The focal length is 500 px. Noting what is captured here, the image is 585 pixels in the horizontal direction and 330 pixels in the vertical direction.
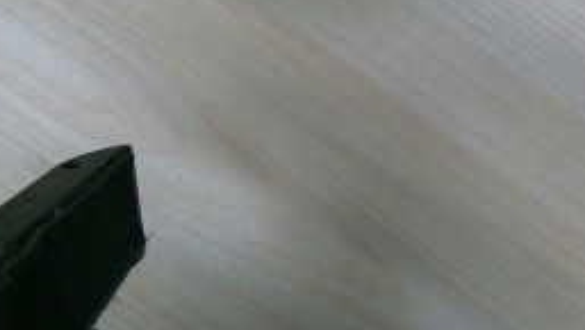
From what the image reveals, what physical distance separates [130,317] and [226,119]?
68mm

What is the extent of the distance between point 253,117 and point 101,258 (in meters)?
0.075

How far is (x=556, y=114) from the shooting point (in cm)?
13.9

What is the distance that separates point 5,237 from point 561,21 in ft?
0.468

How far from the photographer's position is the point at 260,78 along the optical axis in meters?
0.145

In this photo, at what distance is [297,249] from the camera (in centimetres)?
15.2

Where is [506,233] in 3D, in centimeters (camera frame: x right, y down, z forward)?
(6.5, 2.1, 14.6)

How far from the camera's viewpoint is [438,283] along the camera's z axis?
151 millimetres

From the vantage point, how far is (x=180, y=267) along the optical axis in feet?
0.513

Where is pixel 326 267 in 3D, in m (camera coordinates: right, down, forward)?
(0.011, 0.031, 0.153)

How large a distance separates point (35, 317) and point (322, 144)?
9.4 cm

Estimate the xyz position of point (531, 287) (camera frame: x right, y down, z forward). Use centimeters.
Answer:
(7.3, 3.8, 14.8)

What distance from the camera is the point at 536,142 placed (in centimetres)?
14.1

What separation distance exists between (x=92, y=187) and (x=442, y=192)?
0.333ft

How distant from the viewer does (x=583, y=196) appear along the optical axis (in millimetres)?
143

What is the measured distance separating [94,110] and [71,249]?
0.087m

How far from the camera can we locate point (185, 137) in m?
0.150

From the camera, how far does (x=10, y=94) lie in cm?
15.2
